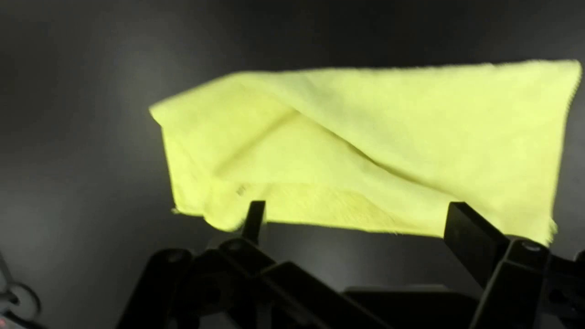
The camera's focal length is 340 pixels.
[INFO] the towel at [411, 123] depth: 29.5 centimeters.
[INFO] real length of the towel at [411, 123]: 36.9 centimeters.
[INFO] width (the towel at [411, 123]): 15.6 centimeters.
